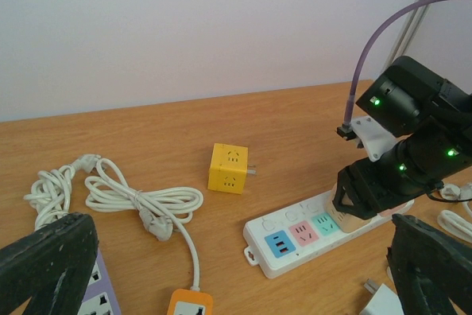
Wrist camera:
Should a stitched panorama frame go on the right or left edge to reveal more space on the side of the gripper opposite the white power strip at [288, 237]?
Left

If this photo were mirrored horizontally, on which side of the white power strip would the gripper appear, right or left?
Right

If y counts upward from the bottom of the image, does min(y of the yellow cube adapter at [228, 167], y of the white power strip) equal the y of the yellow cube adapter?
No

